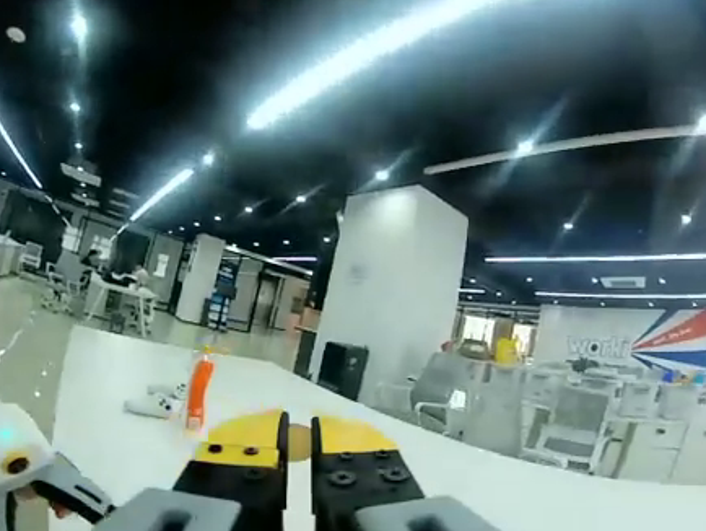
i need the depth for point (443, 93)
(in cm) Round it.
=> Approximately 230 cm.
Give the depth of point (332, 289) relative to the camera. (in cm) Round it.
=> About 375 cm.
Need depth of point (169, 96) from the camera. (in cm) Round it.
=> It's about 266 cm away.
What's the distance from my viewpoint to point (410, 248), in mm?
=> Looks like 3247 mm.
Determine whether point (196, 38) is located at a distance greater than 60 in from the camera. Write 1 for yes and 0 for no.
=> 1
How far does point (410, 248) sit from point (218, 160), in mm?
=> About 2522 mm.
